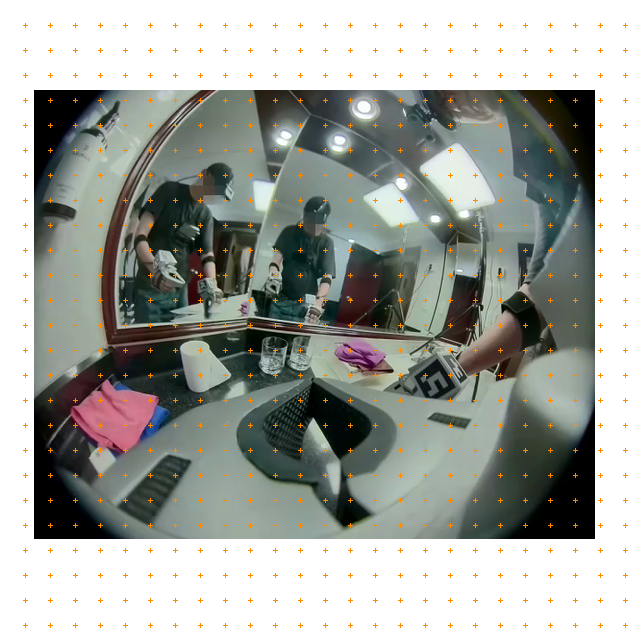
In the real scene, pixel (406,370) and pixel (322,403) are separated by 66 cm, point to point.
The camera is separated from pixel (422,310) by 131 cm.
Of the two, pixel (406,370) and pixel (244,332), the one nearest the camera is pixel (244,332).
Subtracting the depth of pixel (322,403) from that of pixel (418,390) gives 8 cm.
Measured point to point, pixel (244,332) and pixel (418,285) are 190 cm apart.
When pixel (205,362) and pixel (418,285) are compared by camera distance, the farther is pixel (418,285).
